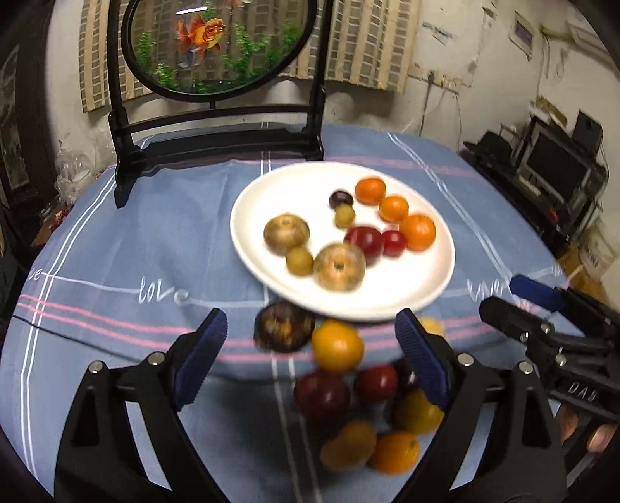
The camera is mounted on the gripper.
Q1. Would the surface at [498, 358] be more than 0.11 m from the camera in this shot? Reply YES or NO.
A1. YES

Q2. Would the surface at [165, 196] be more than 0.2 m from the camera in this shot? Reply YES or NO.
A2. YES

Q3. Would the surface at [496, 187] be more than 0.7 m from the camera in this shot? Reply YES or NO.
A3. YES

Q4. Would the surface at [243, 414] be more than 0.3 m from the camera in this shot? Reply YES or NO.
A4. NO

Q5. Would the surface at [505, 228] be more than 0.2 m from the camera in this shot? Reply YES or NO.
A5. YES

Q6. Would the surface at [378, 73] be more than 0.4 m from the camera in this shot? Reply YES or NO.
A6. YES

